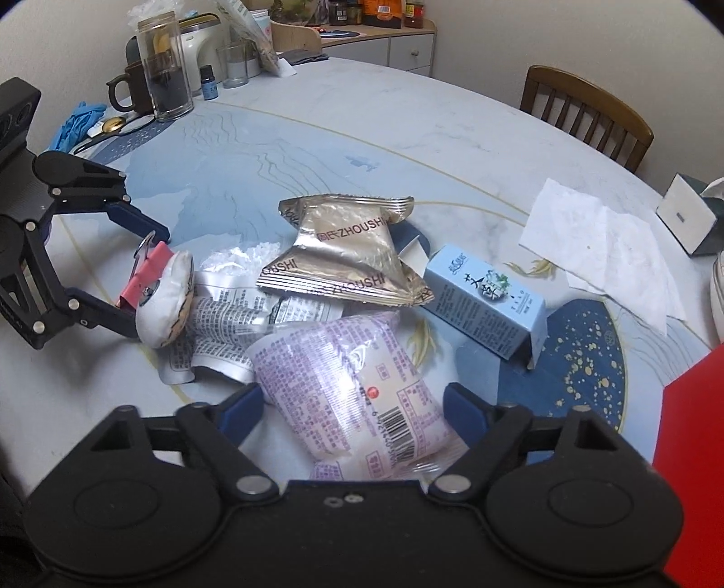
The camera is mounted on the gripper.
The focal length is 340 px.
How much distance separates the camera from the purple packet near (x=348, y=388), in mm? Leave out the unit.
134
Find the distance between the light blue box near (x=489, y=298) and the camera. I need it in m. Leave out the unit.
0.177
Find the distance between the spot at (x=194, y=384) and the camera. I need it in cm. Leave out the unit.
17.7
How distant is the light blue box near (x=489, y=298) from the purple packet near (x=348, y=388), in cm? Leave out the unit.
9.6
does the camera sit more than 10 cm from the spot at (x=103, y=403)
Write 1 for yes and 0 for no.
1
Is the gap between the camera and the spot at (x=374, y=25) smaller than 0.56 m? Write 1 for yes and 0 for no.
0
